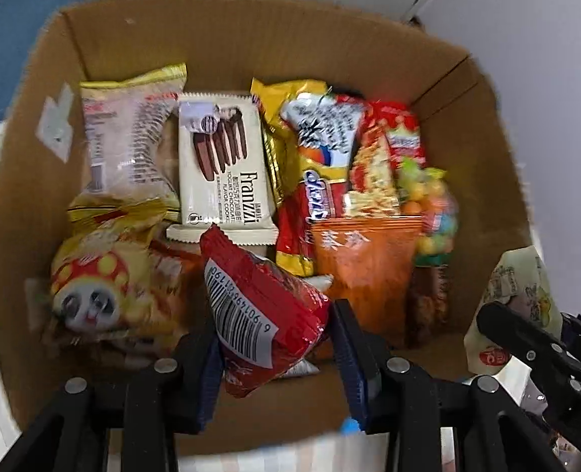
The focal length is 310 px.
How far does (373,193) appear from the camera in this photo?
0.212m

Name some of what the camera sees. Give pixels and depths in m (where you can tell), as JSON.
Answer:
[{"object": "open cardboard box", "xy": [25, 166], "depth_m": 0.113}, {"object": "green packet", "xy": [523, 291]}, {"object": "red snack packet", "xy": [262, 311], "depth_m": 0.093}]

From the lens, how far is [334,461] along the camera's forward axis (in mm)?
210

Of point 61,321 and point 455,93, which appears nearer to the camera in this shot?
point 61,321

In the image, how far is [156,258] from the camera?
16.3cm

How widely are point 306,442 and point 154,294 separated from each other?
10.2 centimetres

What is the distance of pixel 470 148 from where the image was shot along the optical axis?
0.734ft

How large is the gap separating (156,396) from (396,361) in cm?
6.5

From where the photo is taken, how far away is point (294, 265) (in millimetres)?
203

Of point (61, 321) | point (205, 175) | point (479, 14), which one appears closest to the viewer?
point (61, 321)

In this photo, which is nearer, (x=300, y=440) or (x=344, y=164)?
(x=300, y=440)

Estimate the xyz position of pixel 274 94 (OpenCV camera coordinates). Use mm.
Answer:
(-11, -107, 217)

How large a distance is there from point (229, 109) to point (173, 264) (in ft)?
0.380

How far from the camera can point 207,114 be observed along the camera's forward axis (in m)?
0.198

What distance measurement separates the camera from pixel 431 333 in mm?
234

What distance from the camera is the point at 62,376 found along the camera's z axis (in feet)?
0.440

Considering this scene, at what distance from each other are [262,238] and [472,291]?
0.180m

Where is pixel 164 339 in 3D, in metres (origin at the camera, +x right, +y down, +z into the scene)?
(-0.067, 0.056, 0.149)
